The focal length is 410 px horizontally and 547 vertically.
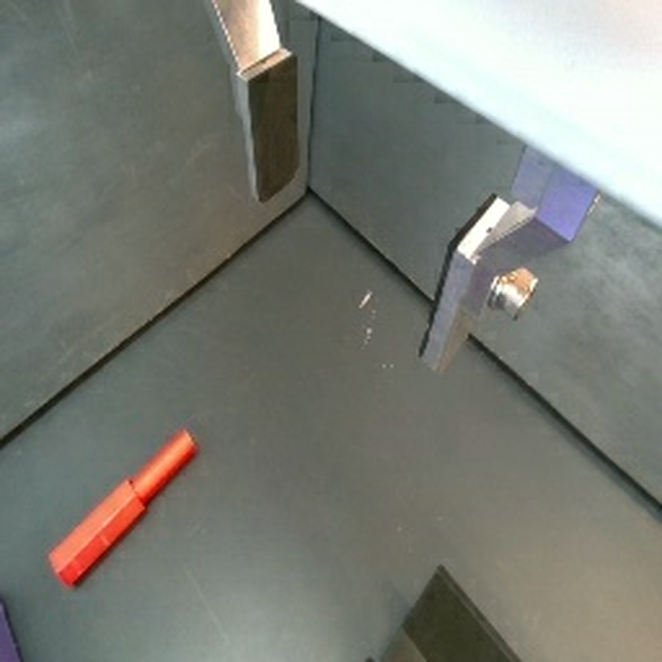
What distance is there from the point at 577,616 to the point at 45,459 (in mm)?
383

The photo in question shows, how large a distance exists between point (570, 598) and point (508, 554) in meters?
0.04

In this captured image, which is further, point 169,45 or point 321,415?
point 169,45

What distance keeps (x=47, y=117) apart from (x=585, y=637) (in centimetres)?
46.7

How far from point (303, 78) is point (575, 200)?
37.9 centimetres

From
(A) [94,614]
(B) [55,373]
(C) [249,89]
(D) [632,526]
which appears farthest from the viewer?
(B) [55,373]

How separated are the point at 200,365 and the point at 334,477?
0.13 meters

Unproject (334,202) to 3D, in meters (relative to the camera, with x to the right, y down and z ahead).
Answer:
(0.012, -0.102, 0.423)

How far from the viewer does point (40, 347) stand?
0.31 metres

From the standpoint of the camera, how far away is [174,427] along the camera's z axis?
1.037 feet

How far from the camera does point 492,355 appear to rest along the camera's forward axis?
348mm

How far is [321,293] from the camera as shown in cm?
37.9

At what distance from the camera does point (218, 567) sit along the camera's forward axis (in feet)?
0.89

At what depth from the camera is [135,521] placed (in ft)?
0.93

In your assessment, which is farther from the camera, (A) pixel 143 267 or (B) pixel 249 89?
(A) pixel 143 267

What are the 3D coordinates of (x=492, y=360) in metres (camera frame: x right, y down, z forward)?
(0.145, 0.017, 0.346)

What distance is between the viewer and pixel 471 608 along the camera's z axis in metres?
0.23

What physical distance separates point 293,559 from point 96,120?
0.976 feet

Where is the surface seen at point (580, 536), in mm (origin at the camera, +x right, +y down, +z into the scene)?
(180, 106, 280)

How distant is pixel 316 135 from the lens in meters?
0.43

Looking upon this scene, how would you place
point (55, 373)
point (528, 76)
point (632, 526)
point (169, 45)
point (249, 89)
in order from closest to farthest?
point (528, 76), point (249, 89), point (632, 526), point (55, 373), point (169, 45)

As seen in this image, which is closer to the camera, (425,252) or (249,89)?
(249,89)

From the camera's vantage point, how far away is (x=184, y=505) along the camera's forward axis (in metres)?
0.29
